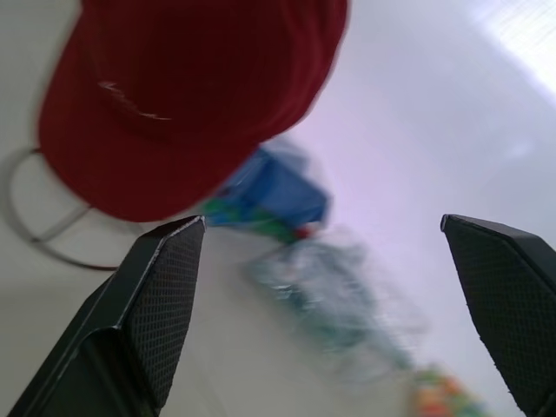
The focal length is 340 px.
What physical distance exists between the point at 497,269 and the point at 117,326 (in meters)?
0.080

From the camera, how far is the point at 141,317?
0.062 metres

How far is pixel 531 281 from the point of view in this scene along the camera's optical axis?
66mm

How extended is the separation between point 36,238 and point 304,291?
0.281m

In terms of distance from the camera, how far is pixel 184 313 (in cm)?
8.4

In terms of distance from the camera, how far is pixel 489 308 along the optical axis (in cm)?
8.0

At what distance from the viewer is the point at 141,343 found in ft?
0.204

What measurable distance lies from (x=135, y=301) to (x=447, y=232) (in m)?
0.088

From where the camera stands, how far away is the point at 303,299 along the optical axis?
1.360 ft

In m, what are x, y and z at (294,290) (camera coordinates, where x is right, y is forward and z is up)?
(0.024, 0.415, -0.099)

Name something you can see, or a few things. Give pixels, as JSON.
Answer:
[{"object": "cap", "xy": [191, 95]}]

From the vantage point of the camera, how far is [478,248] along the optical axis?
0.281ft

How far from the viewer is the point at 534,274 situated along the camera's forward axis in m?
0.065

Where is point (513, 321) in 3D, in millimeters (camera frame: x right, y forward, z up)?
(50, 71, -23)
